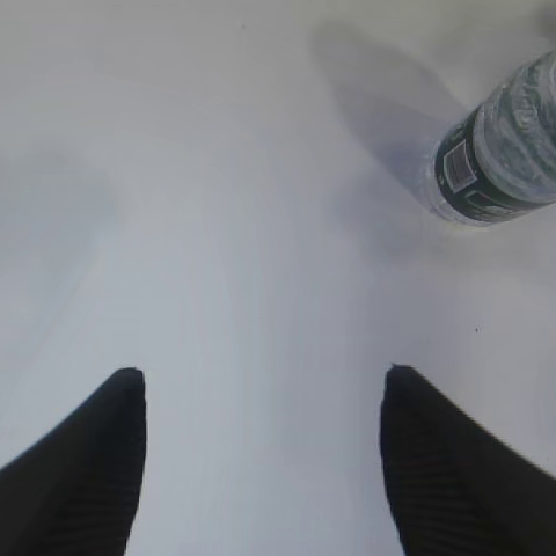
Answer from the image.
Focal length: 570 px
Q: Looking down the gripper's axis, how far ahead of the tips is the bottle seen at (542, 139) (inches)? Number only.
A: 5.0
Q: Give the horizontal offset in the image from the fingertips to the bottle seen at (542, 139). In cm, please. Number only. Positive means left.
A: -11.1
